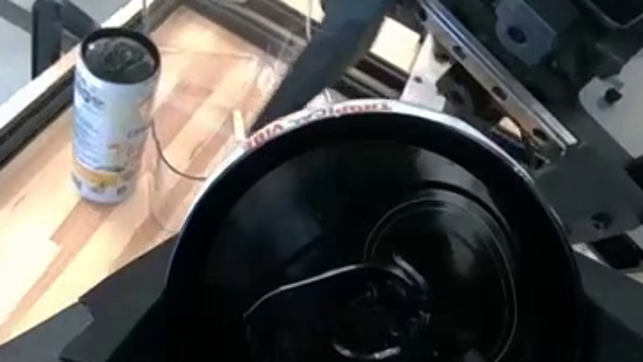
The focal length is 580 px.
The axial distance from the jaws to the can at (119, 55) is 11.8 inches.
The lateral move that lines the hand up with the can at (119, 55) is 5.6 inches to the left.
